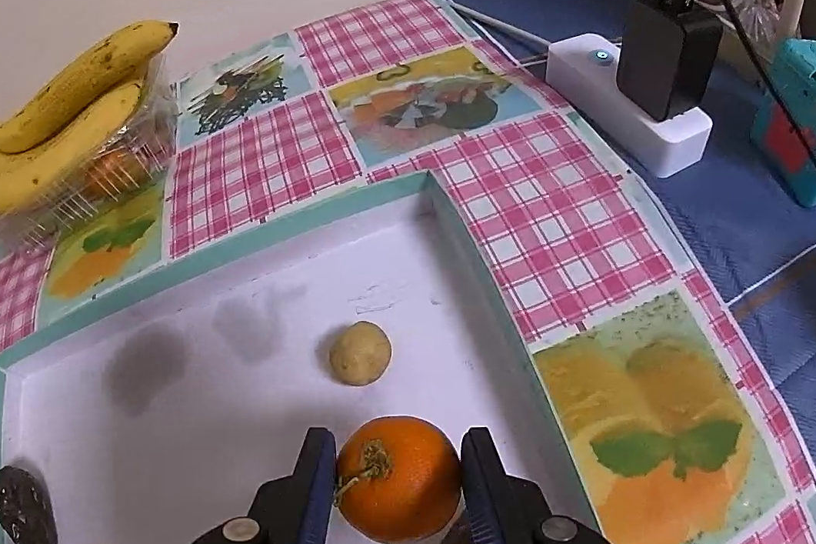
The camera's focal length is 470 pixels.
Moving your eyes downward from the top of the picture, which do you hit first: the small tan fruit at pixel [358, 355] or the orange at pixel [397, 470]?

The small tan fruit.

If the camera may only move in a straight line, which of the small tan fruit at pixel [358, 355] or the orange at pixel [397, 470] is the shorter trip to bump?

The orange.

